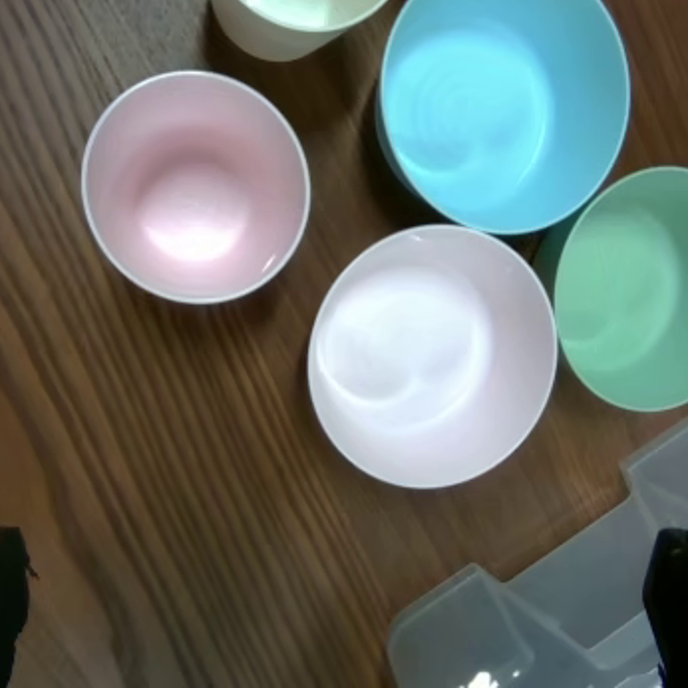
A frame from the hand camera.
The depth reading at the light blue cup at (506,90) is 32.4 cm.
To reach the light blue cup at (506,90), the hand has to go right.
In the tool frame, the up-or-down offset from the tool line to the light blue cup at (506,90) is 3.9 cm up.
